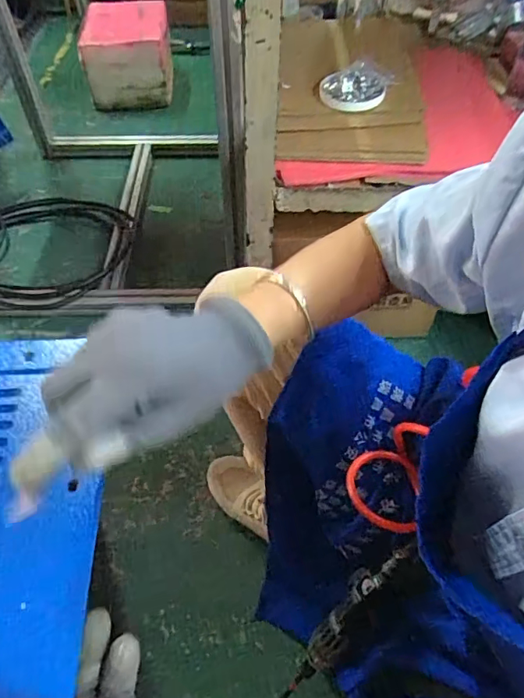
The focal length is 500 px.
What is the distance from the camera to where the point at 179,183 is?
4.339 feet

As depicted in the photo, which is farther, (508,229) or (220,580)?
(220,580)

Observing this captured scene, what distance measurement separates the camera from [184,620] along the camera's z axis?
718mm

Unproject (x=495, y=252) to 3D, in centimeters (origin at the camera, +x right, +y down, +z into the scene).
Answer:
(13.6, -5.6, 29.2)

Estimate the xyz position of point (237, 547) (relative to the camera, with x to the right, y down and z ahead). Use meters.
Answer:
(-0.038, 0.309, 0.784)

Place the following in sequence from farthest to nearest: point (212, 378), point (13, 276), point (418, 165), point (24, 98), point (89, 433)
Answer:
1. point (24, 98)
2. point (13, 276)
3. point (418, 165)
4. point (212, 378)
5. point (89, 433)

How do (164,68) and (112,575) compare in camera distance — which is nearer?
(112,575)

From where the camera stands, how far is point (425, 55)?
0.937 m

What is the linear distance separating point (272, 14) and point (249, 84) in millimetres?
75

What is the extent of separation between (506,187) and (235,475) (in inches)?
24.41

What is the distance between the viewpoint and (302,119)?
0.745 meters

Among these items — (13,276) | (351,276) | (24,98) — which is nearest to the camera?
(351,276)

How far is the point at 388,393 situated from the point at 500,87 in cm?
60.1

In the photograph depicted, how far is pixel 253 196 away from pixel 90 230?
0.694 metres

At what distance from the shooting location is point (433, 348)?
1002 mm

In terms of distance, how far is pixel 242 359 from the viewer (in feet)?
1.046

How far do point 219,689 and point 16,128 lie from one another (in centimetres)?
158.8

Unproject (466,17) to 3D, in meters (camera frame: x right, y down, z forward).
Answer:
(0.405, -0.657, 0.997)

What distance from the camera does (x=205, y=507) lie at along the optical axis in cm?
80.9

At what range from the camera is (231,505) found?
766 mm

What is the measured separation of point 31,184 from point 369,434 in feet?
3.913

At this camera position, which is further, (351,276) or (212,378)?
(351,276)

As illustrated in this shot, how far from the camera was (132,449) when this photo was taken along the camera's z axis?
0.282 metres
